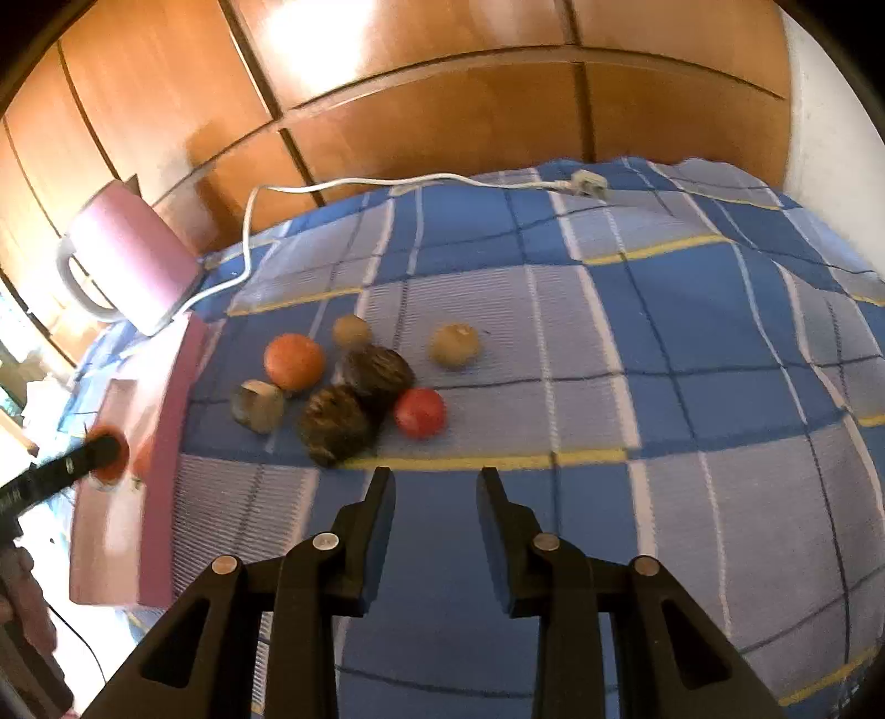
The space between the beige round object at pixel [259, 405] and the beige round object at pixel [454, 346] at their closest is 10.0 cm.
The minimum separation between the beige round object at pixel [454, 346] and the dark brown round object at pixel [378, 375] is 1.7 cm.
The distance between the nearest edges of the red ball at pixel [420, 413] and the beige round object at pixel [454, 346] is 2.6 cm.
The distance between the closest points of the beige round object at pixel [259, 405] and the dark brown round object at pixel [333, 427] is 3.9 cm.
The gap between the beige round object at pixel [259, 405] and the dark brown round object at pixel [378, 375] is 5.8 cm.
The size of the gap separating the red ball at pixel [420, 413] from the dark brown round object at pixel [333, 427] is 1.3 cm.
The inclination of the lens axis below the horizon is 48°.
